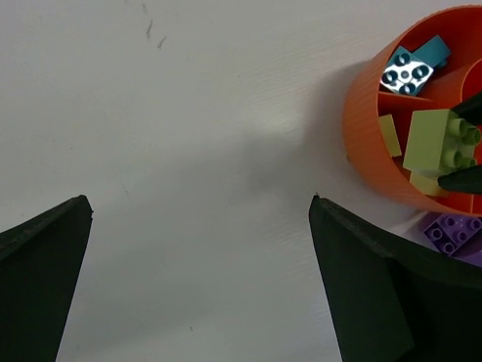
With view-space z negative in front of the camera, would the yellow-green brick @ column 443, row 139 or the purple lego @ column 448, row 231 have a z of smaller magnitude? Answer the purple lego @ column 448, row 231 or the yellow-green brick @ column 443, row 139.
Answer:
the yellow-green brick
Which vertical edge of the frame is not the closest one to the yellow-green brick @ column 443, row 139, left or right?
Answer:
left
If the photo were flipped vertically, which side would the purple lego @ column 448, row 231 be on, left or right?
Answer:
right
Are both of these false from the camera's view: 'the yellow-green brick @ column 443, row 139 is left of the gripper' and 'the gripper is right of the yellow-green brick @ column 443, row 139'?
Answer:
yes
